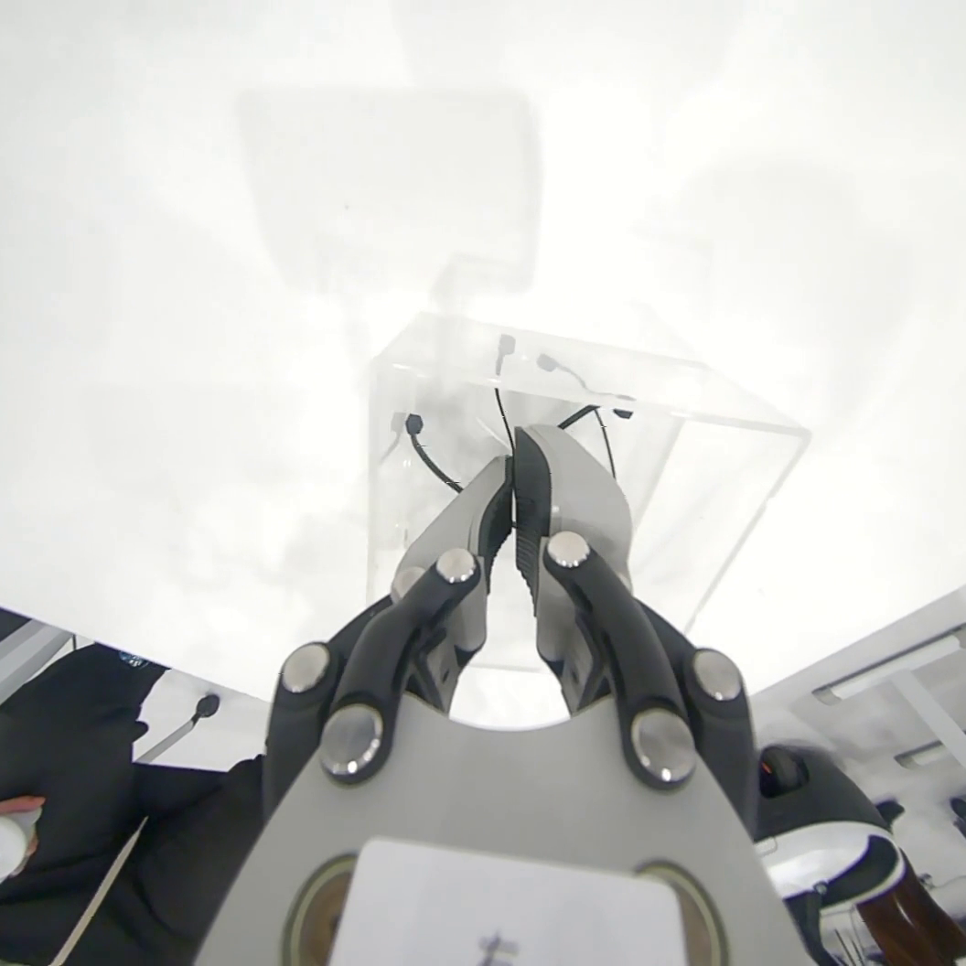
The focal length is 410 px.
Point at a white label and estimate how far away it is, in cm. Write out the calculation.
Pixel: (421, 904)
Endpoints: (347, 902), (677, 902)
Size in the image = 677 - 347 = 330 px
True size ~ 3.4 cm
Distance = focal length * true size / size in the image = 410 * 3.4 / 330 = 4.2 cm
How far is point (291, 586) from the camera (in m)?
0.167
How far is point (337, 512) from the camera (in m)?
0.148
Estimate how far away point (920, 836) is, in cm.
191.6
